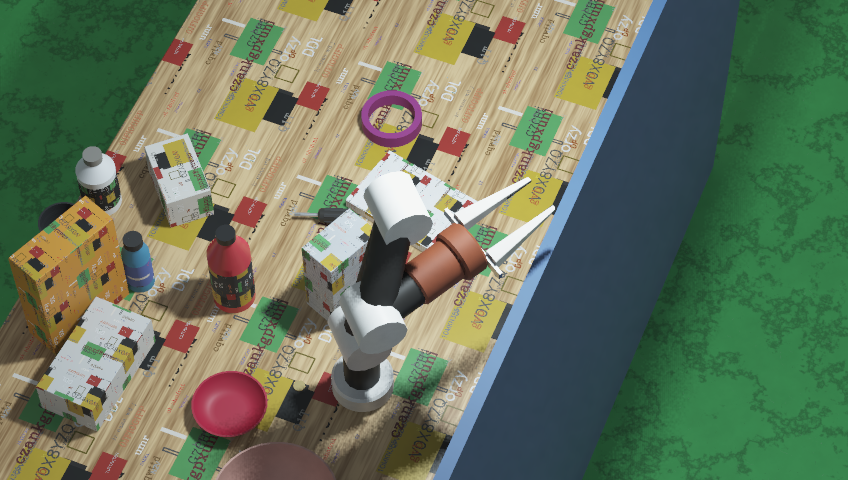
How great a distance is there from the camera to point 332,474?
10.908ft

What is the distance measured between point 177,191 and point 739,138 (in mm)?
1642

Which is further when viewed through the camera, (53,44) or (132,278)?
(53,44)

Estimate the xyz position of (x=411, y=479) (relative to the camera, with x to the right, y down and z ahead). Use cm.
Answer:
(-1.8, 35.1, 339.3)

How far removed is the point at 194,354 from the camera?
11.534 ft

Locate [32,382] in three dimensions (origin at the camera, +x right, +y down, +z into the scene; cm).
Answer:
(-59.1, 21.5, 349.1)

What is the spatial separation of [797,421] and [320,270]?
1.399m

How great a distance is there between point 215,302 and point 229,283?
8.4cm

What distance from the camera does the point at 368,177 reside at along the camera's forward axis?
3674mm

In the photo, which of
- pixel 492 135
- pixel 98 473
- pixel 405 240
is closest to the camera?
pixel 405 240

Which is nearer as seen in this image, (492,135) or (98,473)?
(98,473)

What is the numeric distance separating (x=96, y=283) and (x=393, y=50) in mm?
684

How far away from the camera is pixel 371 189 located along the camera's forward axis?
10.263ft

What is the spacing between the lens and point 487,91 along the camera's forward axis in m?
3.790

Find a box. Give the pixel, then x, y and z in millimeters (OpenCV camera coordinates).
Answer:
(179, 180), at (-382, -93, 3614)

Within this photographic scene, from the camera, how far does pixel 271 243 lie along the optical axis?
11.900ft

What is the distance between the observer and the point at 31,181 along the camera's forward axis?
481.8cm

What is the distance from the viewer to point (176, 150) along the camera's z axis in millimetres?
3647
